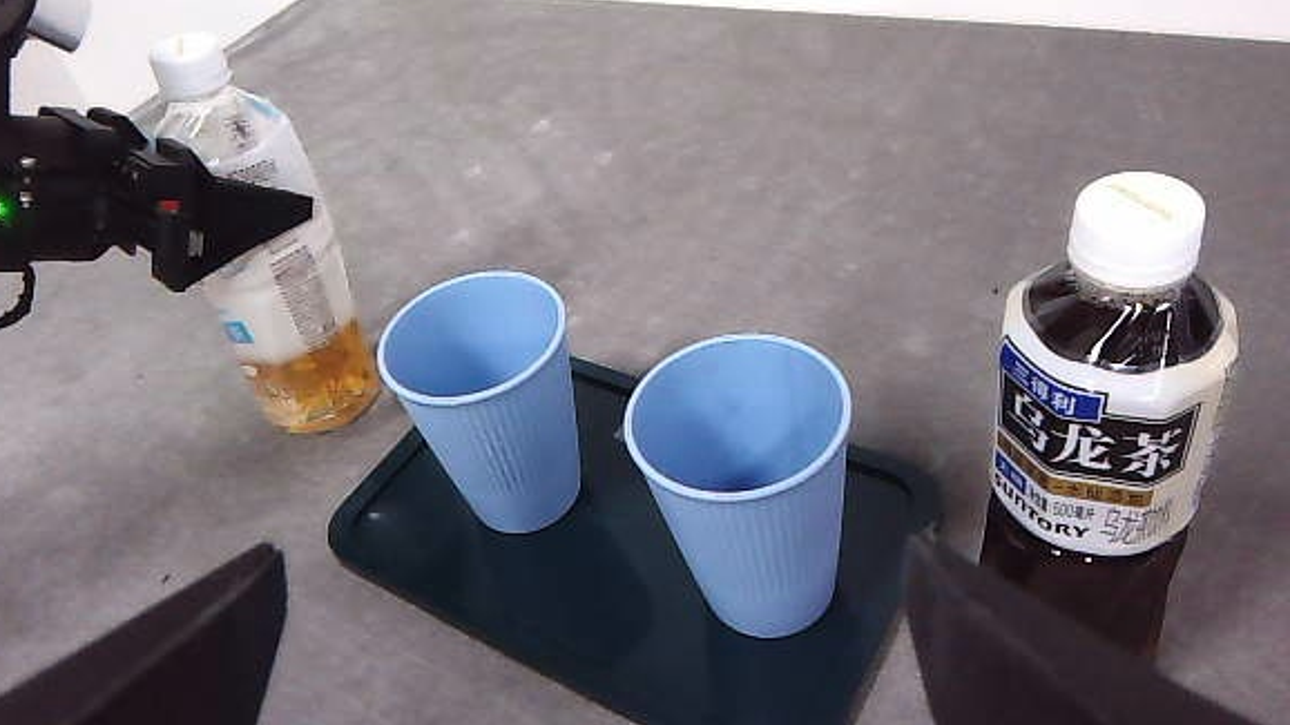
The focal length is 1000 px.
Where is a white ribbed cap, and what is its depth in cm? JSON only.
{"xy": [1139, 221], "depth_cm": 25.9}
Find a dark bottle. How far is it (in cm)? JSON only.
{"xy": [1119, 344], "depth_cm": 26.7}
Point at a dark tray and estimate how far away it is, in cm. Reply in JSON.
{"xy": [588, 601], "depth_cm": 44.6}
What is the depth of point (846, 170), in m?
0.642
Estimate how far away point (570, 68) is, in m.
0.824
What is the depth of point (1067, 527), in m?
0.306
